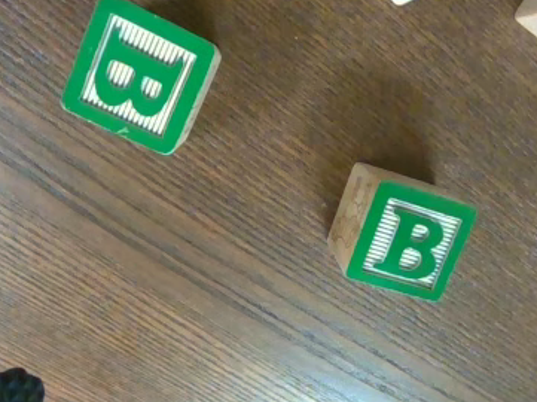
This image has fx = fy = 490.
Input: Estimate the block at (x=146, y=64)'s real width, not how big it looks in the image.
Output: 32 mm.
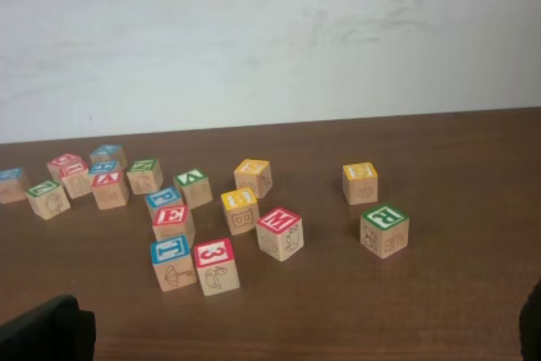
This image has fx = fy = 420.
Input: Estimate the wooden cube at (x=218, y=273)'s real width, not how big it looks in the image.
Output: 30 mm.
